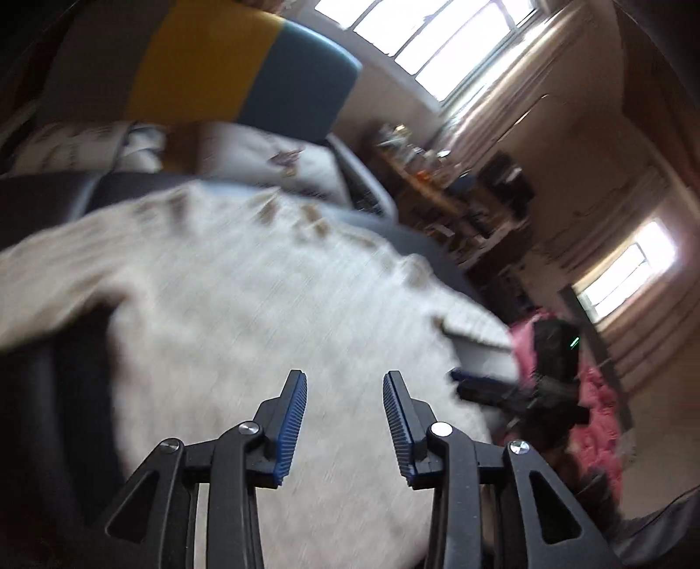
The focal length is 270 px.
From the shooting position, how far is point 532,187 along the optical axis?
6.858 feet

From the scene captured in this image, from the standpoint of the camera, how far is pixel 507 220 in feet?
6.066

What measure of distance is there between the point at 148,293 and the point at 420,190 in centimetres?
113.2

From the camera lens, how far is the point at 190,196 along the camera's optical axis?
0.277 metres

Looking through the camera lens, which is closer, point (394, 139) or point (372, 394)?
point (372, 394)

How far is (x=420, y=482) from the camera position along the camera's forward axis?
0.221 ft

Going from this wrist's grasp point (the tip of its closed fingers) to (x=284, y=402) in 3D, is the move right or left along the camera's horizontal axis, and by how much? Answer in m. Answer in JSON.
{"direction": "left", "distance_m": 0.022}

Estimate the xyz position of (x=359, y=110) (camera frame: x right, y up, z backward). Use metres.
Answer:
(0.073, 0.949, -1.078)

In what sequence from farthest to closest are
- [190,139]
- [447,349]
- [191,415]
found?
[190,139] > [447,349] > [191,415]

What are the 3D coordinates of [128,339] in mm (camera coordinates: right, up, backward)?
(-174, -28, -165)

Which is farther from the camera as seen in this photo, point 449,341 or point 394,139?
point 394,139

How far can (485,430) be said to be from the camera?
13.96 inches

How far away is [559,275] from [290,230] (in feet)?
9.275

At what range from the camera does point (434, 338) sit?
16.53 inches

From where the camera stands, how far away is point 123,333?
164mm

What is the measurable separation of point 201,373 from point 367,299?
0.247 m

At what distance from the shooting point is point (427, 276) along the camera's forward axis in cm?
50.7

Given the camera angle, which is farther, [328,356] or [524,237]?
[524,237]

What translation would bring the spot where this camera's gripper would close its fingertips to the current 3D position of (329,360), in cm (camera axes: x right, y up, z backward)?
(-1.7, -2.5, -15.4)

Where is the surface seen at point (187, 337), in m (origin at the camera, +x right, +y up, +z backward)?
(-0.138, -0.029, -0.206)

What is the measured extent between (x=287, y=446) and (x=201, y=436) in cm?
13.9

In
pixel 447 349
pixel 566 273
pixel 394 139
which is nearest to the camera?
pixel 447 349

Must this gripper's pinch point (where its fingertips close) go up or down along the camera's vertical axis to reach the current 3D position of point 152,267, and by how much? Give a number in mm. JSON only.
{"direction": "up", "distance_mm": 71}

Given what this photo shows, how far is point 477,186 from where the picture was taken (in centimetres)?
187.4

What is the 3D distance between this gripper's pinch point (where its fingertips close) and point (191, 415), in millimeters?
137

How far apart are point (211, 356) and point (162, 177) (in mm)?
285

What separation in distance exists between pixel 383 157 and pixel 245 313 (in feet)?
3.803
